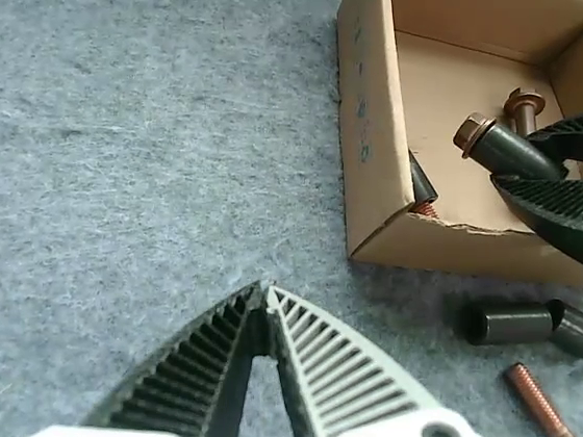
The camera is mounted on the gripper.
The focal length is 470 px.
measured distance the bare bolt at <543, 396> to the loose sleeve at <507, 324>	3.3 cm
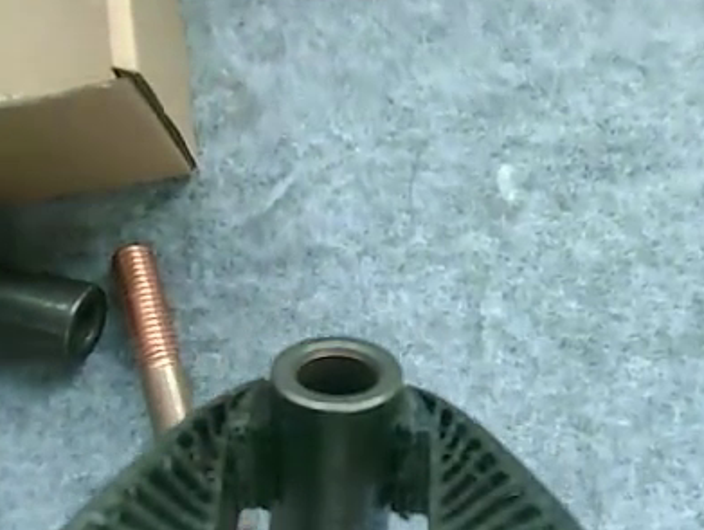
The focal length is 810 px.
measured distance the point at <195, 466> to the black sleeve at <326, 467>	1.8 cm
